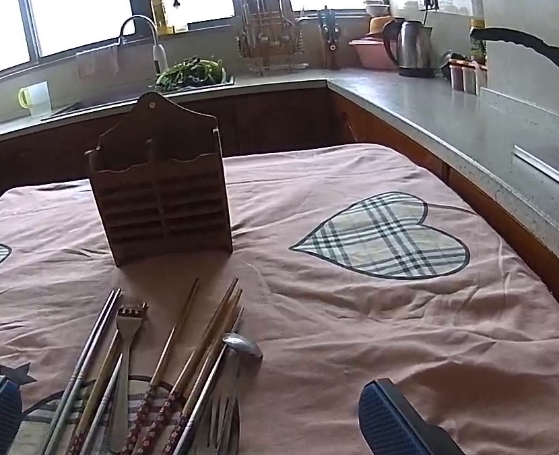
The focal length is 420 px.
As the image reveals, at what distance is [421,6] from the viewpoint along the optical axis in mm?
1643

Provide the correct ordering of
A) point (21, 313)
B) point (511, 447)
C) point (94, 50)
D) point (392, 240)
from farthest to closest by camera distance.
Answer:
point (94, 50)
point (392, 240)
point (21, 313)
point (511, 447)

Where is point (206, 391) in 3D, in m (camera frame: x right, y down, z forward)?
(-0.049, 0.116, 0.275)

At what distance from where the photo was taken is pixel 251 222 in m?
0.532

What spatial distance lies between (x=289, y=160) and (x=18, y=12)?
2.127m

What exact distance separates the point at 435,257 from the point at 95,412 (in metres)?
0.351

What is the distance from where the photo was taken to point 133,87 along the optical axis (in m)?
1.875

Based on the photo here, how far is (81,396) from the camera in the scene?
27.5 cm

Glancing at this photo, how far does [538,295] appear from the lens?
0.343 metres

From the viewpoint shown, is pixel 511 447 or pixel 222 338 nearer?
pixel 511 447

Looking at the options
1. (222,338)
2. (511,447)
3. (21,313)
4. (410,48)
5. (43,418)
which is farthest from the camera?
(410,48)

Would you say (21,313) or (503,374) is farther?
(21,313)

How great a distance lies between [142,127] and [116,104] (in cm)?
117.3

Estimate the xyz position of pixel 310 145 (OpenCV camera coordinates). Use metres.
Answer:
(0.126, -0.309, 1.567)

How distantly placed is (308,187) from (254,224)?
0.447 feet

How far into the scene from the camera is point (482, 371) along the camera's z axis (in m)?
0.265

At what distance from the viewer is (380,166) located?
68.1 centimetres

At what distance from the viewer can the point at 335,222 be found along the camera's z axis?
1.683ft

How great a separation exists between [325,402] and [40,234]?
49.9 centimetres

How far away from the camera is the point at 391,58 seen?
1544mm

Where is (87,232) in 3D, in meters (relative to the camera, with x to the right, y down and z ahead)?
(-0.267, 0.005, 0.537)

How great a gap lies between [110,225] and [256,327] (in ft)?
0.701

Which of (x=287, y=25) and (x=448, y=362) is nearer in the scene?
(x=448, y=362)
